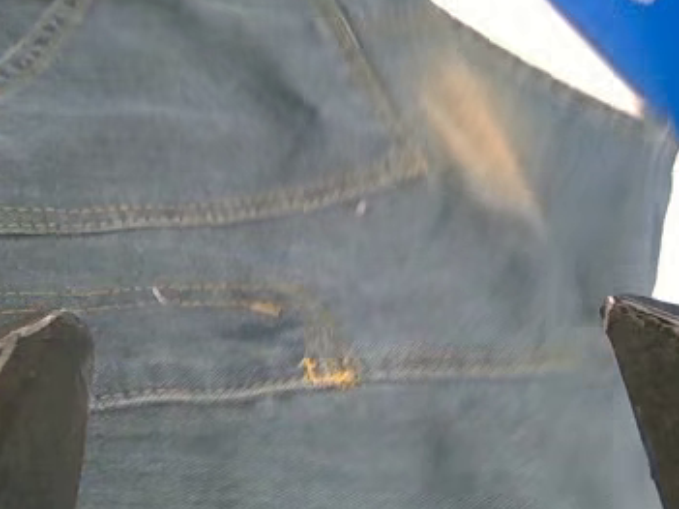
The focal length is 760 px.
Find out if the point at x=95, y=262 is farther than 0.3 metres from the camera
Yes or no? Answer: no
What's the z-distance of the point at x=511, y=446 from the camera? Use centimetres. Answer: 24.5
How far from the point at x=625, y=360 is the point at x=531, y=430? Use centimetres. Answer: 15.8
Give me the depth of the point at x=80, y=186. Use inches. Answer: 10.1
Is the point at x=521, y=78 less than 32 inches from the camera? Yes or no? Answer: yes
